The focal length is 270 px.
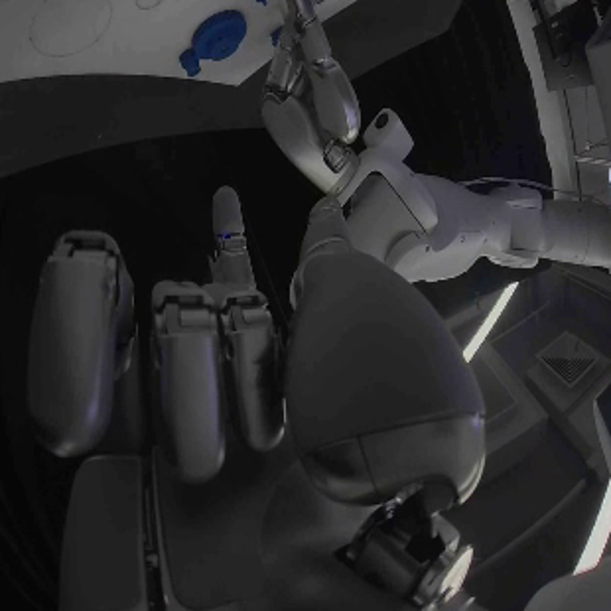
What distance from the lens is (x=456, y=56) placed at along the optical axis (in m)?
1.07

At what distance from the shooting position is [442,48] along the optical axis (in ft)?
3.55

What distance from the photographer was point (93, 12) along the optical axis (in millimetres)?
97

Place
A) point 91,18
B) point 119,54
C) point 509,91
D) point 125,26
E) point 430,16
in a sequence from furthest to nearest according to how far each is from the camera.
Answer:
point 509,91 → point 430,16 → point 119,54 → point 125,26 → point 91,18

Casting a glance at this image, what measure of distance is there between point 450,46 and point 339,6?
1395mm

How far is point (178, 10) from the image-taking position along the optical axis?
0.488 ft

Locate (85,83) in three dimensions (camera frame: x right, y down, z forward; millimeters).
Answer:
(-208, -161, 156)

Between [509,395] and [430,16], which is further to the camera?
[509,395]

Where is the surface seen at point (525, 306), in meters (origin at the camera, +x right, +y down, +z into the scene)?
(2.107, 0.082, 2.061)

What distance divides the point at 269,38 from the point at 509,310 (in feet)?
8.98

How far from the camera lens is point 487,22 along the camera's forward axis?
93.8cm

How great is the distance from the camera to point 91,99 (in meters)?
0.18

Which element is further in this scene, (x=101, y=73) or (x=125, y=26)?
(x=101, y=73)

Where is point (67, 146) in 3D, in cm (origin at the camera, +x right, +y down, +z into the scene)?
(-30.2, -15.1, 22.3)

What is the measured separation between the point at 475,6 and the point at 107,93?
1.85 metres

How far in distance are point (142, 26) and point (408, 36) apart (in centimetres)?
62.0

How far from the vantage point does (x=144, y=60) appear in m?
0.18

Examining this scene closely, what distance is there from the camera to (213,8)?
6.73 inches

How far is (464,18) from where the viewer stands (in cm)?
98.6

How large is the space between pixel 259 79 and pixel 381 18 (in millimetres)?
242

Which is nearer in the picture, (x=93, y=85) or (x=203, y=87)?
(x=93, y=85)

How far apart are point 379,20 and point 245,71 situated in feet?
0.84

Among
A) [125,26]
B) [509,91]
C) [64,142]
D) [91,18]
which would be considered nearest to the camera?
[91,18]
